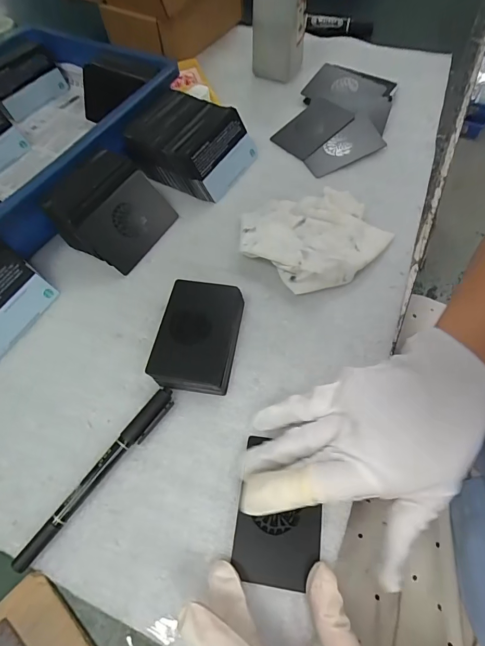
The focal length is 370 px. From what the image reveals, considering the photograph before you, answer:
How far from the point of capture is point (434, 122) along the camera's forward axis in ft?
1.376

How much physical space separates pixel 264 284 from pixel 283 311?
32 mm

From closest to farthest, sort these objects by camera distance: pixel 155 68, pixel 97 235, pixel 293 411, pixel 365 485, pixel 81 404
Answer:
pixel 365 485 < pixel 293 411 < pixel 81 404 < pixel 97 235 < pixel 155 68

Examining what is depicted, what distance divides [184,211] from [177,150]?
5.7 cm

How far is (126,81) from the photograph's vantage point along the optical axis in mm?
401

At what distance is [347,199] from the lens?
1.169 feet

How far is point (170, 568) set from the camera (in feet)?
0.741

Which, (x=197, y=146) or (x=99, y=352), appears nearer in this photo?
(x=99, y=352)

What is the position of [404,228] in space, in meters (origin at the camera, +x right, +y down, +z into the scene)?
(0.152, -0.090, 0.348)

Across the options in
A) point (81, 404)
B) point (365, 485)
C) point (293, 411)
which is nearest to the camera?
point (365, 485)

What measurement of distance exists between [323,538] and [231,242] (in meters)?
0.250

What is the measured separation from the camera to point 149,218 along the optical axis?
0.358 metres

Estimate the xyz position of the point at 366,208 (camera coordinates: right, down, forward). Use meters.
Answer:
(0.120, -0.111, 0.358)

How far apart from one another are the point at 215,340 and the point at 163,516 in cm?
12.4

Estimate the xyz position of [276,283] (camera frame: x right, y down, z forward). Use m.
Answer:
(0.030, -0.035, 0.326)

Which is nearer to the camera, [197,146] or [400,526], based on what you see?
[400,526]

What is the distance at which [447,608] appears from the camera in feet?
1.016

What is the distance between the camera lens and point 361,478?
21.4 cm

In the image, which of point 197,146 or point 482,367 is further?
point 197,146

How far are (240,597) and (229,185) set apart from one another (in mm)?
348

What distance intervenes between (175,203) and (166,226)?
1.41 inches

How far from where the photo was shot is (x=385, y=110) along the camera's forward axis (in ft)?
1.361

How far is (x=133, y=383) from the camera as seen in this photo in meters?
0.289
